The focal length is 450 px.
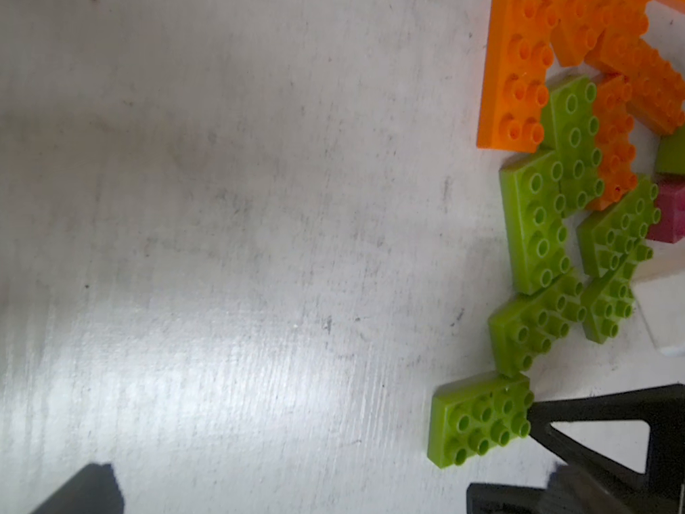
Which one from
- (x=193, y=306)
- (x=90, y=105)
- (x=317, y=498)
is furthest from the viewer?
(x=317, y=498)

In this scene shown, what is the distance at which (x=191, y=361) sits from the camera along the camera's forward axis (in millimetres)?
157

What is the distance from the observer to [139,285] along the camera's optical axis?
142 mm

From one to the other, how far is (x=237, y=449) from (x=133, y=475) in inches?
1.43

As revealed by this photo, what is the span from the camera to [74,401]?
0.455 ft

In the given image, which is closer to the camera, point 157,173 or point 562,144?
point 157,173

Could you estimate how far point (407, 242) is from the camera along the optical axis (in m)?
0.198

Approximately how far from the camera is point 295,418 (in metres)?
0.184

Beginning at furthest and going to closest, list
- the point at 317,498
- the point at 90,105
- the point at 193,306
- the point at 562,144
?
the point at 562,144 > the point at 317,498 > the point at 193,306 > the point at 90,105

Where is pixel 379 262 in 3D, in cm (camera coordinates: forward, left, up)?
(19.2, -1.5, -0.2)

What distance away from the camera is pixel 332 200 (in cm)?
17.3

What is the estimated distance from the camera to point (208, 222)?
0.491 ft

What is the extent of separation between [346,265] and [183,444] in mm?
85

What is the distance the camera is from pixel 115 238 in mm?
136

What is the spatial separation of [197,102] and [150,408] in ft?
0.312

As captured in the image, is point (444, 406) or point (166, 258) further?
point (444, 406)

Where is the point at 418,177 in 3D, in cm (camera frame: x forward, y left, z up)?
(19.4, -3.3, 3.2)

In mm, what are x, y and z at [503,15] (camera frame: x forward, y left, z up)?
(192, -69, 97)

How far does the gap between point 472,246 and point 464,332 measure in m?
0.041

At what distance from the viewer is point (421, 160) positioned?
193mm

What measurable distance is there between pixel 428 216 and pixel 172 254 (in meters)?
0.110

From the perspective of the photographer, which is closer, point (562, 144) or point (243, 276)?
point (243, 276)
